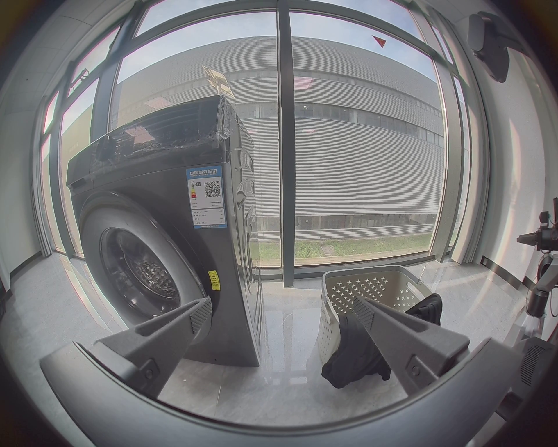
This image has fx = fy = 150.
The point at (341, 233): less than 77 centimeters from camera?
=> No
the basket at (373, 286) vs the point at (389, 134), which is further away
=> The farther one is the point at (389, 134).
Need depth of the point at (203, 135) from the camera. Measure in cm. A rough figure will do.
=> Roughly 20 centimeters.
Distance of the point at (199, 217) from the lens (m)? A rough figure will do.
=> 0.26 meters or so.
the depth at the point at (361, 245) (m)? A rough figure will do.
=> 1.04 meters or so.
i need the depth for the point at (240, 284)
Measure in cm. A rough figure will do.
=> Maybe 31 centimeters.
